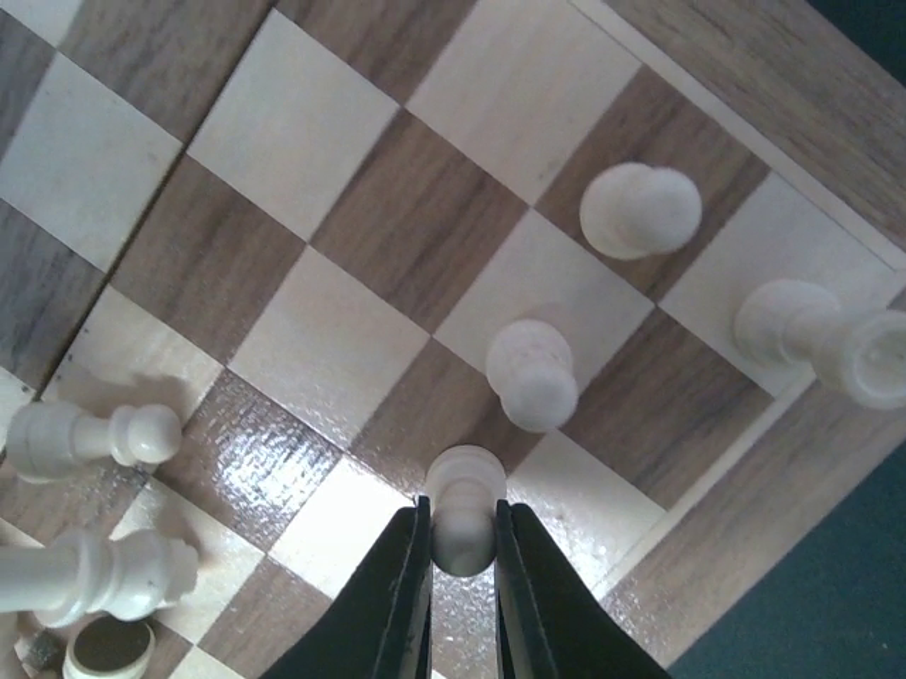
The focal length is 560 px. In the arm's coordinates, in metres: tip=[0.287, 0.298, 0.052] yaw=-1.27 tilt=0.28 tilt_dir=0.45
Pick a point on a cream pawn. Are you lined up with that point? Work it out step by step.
Cream pawn: pixel (465, 498)
Where the gripper would land: (463, 533)
Offset right in the picture ~ 0.000 m
Offset up in the picture ~ 0.007 m
Picture right, in the arm's axes = (cos(yaw), sin(yaw)) = (cos(-1.27), sin(-1.27)) = (0.296, -0.955)
Picture up, in the arm's axes = (-sin(yaw), cos(yaw)) = (0.955, 0.296)
Move = offset right * picture right + offset up * picture up = 0.000 * (0.296, -0.955) + 0.007 * (0.955, 0.296) = (0.007, 0.002) m
Target = tip + move = (0.287, 0.298) + (0.007, 0.002) = (0.294, 0.300) m
Length of the move = sqrt(0.007**2 + 0.002**2) = 0.007 m
Lined up (within 0.02 m)? 0.007 < 0.02, so yes
